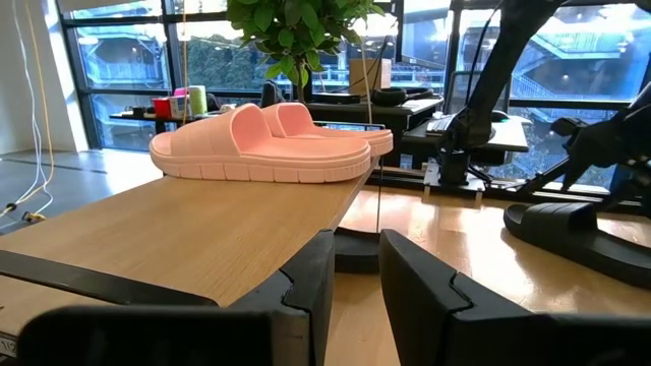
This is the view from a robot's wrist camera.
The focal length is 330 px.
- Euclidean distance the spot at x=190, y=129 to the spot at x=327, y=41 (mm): 263
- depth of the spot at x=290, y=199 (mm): 277
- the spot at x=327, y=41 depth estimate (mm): 488
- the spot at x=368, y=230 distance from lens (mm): 564
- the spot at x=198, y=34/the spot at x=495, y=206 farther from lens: spot at x=198, y=34
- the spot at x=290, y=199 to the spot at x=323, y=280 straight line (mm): 207
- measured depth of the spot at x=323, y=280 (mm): 73
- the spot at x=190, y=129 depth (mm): 328
